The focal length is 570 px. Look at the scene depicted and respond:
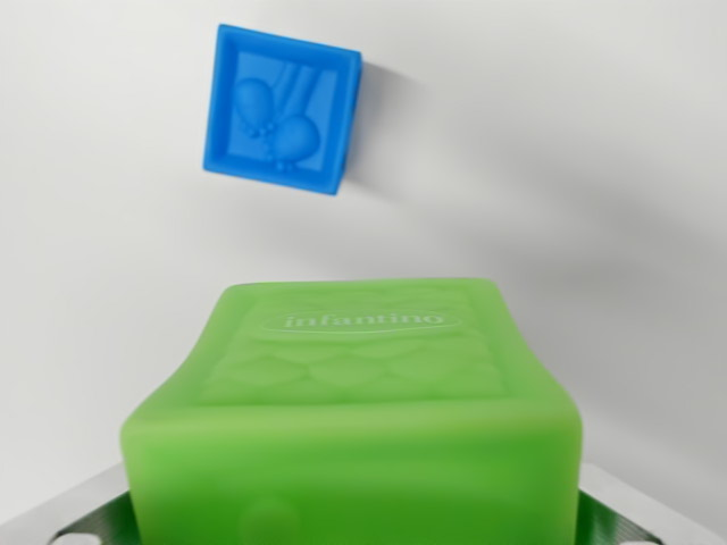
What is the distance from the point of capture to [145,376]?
304 millimetres

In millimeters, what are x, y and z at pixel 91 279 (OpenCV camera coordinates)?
(-140, 3, 289)

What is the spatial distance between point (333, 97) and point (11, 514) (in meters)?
0.299

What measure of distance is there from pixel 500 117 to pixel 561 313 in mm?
104

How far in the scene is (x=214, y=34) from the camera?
25.8cm

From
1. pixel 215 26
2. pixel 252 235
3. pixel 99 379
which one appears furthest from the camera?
pixel 99 379

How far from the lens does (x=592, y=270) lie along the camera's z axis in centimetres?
29.0

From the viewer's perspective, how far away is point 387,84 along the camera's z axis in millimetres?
264

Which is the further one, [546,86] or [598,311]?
[598,311]

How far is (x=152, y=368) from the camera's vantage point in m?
0.303

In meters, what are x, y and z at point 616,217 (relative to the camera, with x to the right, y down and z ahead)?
(0.119, -0.028, 0.283)

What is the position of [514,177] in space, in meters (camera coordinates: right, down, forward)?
(0.068, -0.046, 0.277)

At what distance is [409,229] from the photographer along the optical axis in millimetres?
283

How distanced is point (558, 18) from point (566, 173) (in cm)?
6.9

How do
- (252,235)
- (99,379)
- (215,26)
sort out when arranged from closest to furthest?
(215,26) → (252,235) → (99,379)

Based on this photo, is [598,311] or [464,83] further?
[598,311]

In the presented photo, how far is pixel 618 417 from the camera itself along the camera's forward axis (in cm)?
31.3

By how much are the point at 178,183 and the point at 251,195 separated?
0.114 feet

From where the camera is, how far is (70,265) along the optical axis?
0.287 metres

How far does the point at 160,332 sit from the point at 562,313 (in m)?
0.207

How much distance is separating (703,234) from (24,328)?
34.5cm

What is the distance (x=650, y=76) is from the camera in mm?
265

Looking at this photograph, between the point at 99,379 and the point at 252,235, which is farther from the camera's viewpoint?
the point at 99,379
